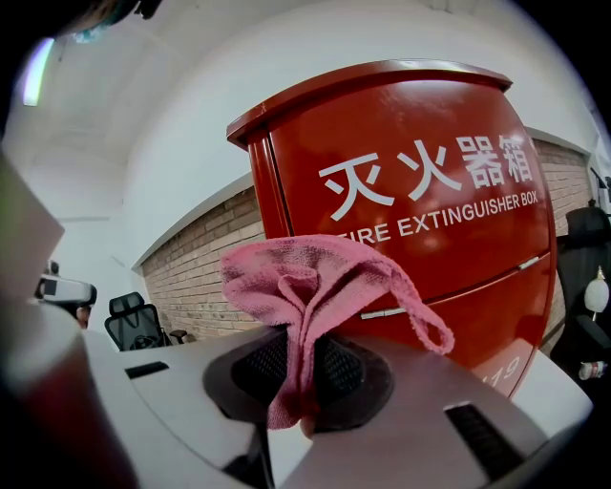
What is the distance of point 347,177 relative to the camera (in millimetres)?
97

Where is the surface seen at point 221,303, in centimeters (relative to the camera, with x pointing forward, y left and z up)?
(74.9, 48.5, -31.5)

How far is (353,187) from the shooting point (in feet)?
0.316

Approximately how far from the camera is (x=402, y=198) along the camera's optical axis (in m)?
0.086

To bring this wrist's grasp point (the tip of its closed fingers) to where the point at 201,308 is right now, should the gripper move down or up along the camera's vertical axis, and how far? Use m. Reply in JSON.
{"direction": "down", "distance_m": 0.353}

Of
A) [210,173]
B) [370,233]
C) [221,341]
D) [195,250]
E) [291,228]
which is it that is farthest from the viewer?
[195,250]

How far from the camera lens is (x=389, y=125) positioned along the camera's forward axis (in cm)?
8.0

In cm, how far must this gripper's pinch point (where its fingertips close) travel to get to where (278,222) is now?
7.9

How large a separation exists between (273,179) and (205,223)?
820 mm

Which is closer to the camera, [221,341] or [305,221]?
[221,341]

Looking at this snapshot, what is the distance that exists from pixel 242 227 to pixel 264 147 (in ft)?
1.948

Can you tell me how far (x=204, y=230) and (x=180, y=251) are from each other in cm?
34.2

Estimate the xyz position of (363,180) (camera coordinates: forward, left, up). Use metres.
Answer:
(0.093, -0.042, 0.050)

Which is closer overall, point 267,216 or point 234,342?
point 234,342

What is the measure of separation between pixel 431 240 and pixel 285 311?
0.375 feet

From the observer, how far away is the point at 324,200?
0.343 ft

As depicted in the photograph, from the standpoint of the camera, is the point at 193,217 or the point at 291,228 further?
the point at 193,217

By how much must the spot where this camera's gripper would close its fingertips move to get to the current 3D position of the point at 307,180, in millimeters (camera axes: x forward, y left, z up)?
(1, -10, 107)

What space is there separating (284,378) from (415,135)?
0.672 ft

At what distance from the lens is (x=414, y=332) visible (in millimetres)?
104

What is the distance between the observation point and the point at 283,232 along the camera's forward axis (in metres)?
0.119

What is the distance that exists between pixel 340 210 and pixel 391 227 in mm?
38

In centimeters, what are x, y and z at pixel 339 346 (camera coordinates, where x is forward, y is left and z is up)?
(7.2, -2.0, -5.5)

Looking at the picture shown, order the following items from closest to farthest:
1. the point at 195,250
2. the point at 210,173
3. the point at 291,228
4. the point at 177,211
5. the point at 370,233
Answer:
the point at 370,233 < the point at 291,228 < the point at 210,173 < the point at 177,211 < the point at 195,250

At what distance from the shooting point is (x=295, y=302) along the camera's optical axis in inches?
3.83

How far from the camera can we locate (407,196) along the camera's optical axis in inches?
3.32

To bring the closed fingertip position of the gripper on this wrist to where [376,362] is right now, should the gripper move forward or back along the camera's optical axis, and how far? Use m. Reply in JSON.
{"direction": "back", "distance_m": 0.055}
